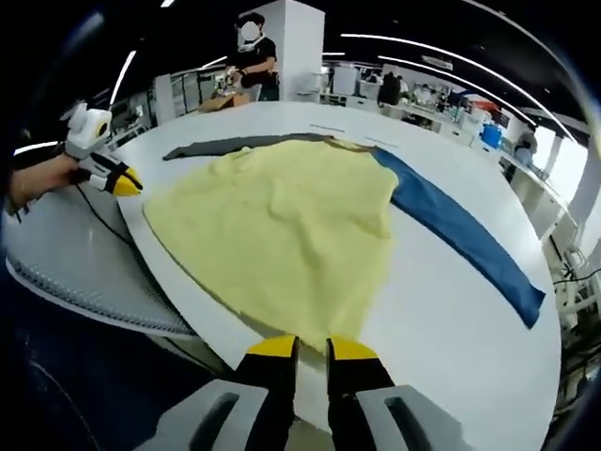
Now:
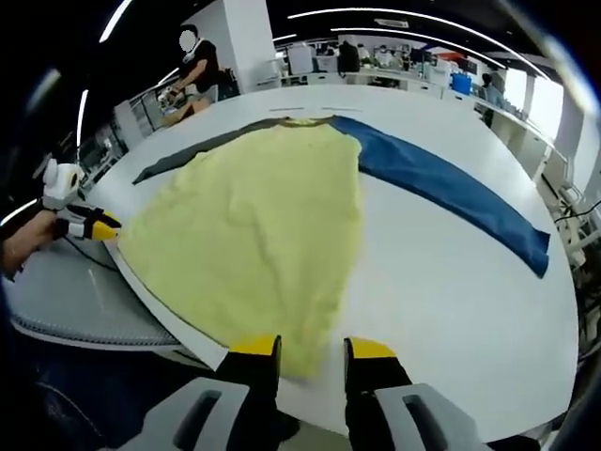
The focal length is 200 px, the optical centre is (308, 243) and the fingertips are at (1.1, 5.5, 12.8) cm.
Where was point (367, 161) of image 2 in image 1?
[399, 195]
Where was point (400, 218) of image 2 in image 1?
[421, 253]
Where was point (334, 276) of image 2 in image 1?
[362, 290]
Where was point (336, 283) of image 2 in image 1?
[363, 298]
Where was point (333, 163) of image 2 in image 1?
[371, 190]
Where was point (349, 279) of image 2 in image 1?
[374, 297]
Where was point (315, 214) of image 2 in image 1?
[352, 233]
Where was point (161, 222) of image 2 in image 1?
[195, 201]
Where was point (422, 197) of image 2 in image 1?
[439, 238]
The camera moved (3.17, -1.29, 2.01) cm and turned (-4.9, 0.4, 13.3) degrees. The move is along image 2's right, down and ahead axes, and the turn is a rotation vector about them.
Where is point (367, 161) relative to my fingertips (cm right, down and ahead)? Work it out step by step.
Match in image 1: (399, 195)
Lens distortion: too large to triangulate
Estimated depth ≈ 23.9 cm
Right of the camera ≈ 7.8 cm
Down from the camera ≈ -10.8 cm
From the fingertips = (right, down, depth) - fingertips = (7.8, -10.8, 23.9) - (1.1, 5.5, 12.8) = (6.7, -16.3, 11.1) cm
Between the fingers? no
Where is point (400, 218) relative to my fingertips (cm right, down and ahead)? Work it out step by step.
Match in image 1: (421, 253)
Lens distortion: too large to triangulate
Estimated depth ≈ 16.9 cm
Right of the camera ≈ 8.5 cm
Down from the camera ≈ -2.3 cm
From the fingertips = (right, down, depth) - fingertips = (8.5, -2.3, 16.9) - (1.1, 5.5, 12.8) = (7.4, -7.8, 4.1) cm
Between the fingers? no
